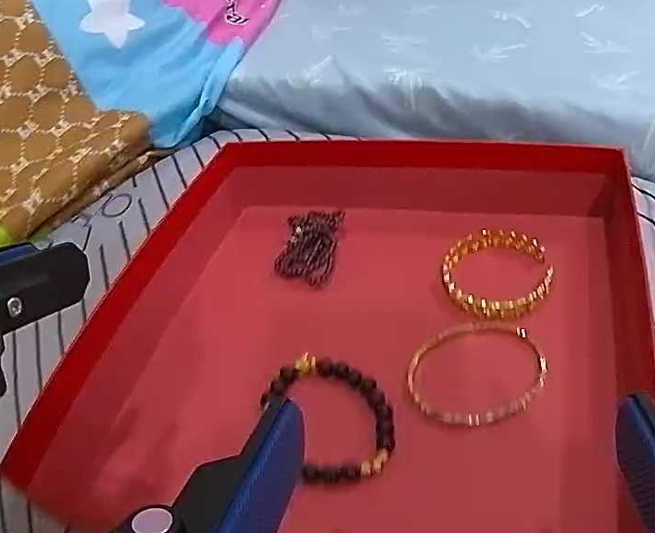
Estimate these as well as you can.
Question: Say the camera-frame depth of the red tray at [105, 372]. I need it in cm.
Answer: Approx. 25.8 cm.

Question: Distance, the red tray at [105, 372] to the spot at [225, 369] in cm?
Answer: Approx. 6.0 cm.

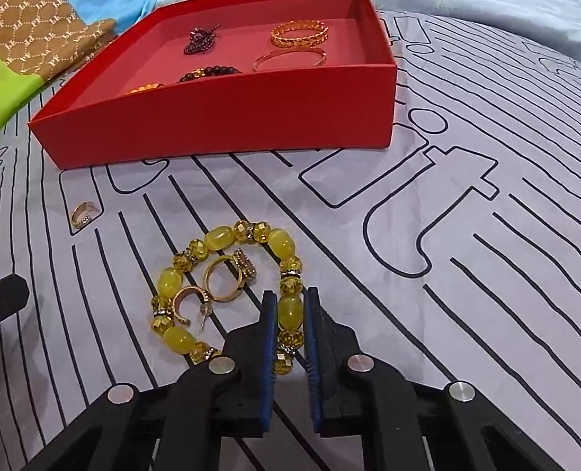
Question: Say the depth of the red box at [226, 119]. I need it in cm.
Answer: Approx. 16.0 cm.

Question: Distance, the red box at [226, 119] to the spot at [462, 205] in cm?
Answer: Approx. 12.5 cm.

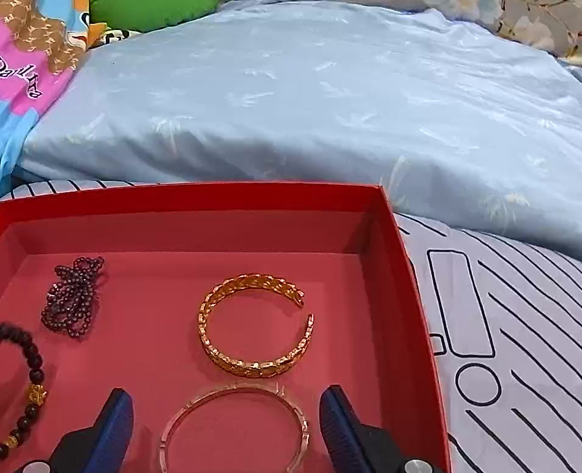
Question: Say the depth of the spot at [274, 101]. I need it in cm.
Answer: Approx. 32.4 cm.

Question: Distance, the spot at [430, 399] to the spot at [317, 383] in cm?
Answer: Approx. 6.2 cm.

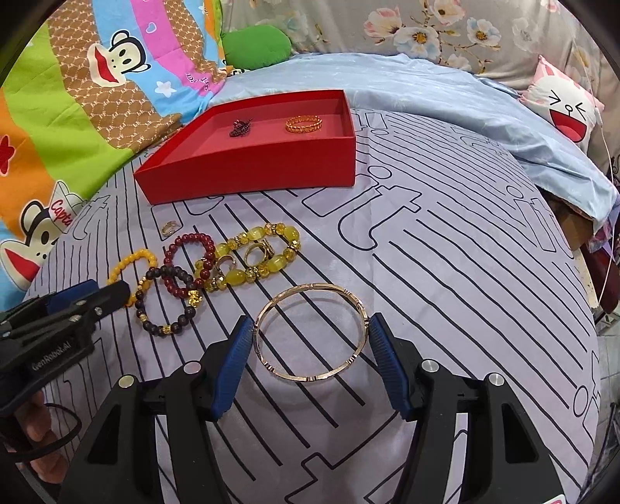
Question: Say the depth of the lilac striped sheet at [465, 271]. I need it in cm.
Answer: Approx. 14.7 cm.

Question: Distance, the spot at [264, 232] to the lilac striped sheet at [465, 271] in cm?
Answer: Approx. 15.6 cm.

